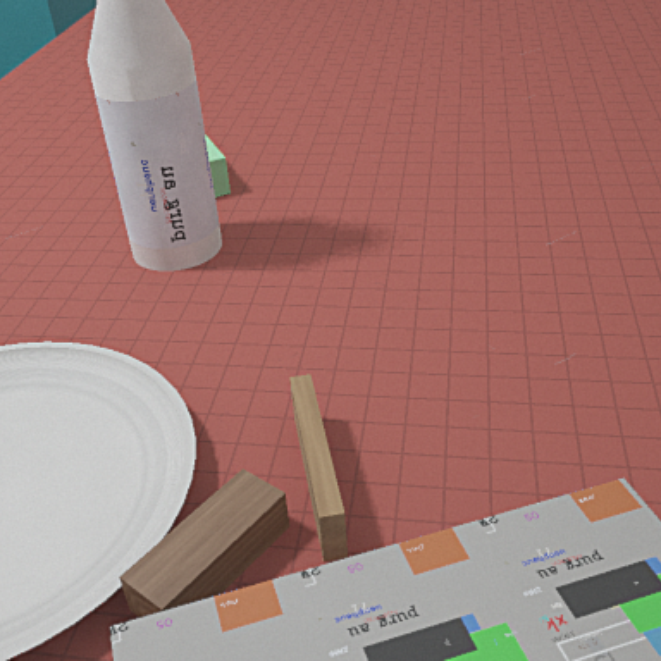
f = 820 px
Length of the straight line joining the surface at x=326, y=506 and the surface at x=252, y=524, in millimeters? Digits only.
28

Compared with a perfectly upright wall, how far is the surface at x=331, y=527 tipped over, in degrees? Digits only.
0

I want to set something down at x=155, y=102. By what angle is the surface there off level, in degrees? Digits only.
89

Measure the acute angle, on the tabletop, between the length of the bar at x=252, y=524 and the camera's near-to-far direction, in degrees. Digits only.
40

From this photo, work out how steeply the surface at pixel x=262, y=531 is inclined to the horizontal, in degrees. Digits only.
90

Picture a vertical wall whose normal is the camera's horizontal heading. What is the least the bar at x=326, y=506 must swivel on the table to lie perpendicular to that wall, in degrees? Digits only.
7

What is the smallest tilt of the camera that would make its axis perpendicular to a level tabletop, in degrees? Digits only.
54

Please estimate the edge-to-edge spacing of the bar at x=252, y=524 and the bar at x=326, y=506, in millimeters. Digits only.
10

